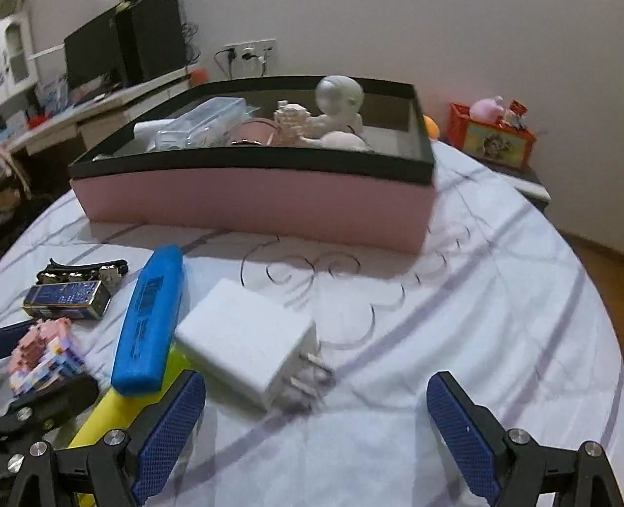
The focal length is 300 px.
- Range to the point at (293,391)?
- 0.112 meters.
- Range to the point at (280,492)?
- 0.082 meters.
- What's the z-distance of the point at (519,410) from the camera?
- 0.095 meters.
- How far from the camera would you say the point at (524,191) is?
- 0.844 meters.
